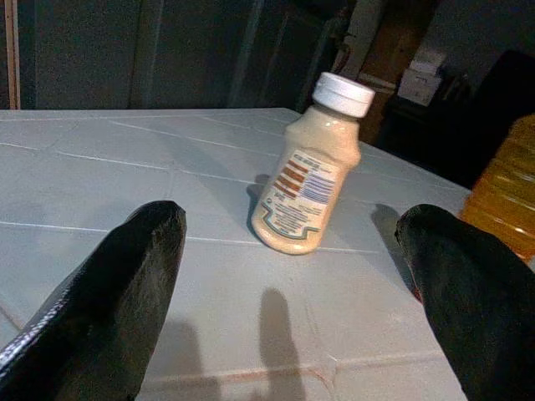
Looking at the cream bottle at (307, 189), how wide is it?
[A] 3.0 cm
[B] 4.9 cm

B

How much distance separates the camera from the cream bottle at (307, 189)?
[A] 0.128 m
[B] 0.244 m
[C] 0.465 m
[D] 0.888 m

B

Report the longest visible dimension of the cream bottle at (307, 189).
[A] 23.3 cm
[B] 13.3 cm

B

